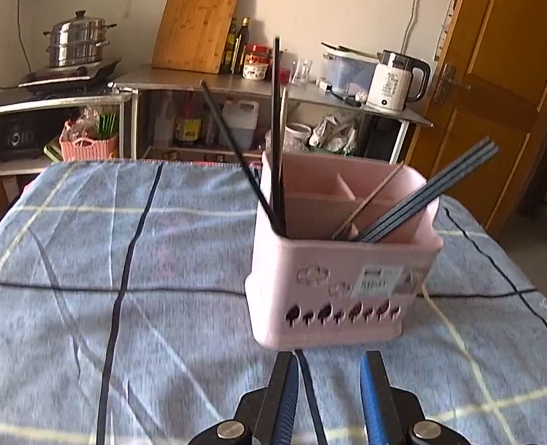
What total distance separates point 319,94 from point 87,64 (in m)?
0.919

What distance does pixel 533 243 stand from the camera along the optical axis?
2235 mm

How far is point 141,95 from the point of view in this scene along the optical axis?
1.159 meters

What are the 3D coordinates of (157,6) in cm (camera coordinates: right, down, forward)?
(-55.6, -97.7, 132.3)

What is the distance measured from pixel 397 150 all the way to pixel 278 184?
1.214m

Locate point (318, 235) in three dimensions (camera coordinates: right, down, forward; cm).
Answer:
(3.7, 1.1, 29.1)

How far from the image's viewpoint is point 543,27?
112.1 centimetres

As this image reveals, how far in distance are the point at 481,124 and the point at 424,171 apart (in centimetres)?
36.7

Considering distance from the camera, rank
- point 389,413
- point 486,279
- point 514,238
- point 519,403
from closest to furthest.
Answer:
point 389,413, point 519,403, point 486,279, point 514,238

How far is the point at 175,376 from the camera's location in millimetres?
249

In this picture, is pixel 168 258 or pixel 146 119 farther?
pixel 146 119

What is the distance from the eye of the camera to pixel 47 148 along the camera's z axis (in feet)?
3.780

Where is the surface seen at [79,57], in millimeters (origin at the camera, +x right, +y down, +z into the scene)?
(-756, -643, 1105)

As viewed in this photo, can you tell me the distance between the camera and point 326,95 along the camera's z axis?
1359 millimetres

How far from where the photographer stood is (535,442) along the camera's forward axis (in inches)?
8.19

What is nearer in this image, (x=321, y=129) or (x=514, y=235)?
(x=321, y=129)

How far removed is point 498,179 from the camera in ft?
5.176

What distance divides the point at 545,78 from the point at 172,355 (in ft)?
6.274

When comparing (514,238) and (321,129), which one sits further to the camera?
(514,238)

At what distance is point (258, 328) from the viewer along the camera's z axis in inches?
11.88

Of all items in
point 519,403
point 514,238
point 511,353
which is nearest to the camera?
point 519,403

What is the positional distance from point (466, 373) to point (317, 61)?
1549 mm

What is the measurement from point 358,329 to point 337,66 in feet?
4.363
